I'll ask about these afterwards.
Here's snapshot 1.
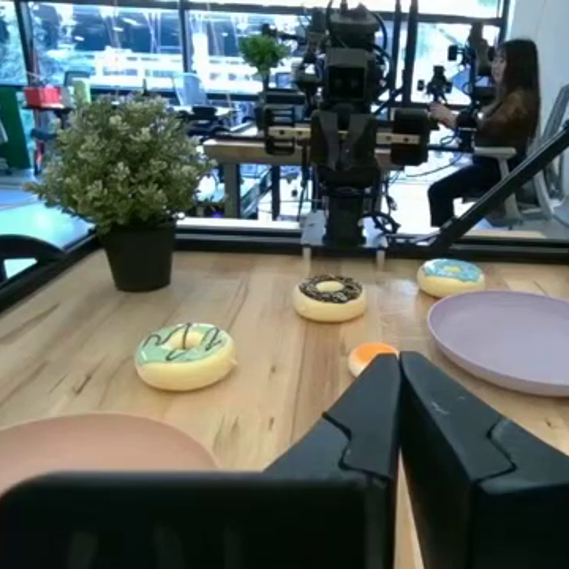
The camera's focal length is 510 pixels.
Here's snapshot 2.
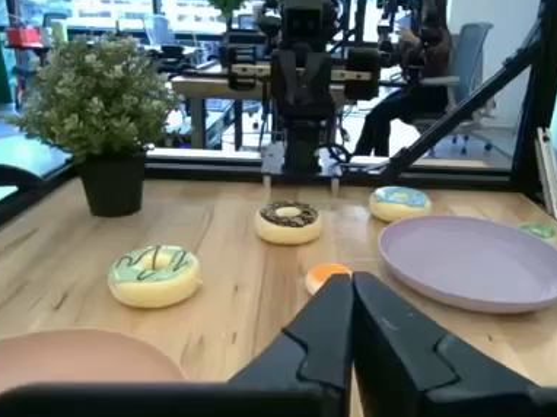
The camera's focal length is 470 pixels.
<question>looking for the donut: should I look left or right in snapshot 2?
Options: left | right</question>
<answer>left</answer>
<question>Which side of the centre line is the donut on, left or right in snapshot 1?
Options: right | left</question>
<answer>left</answer>
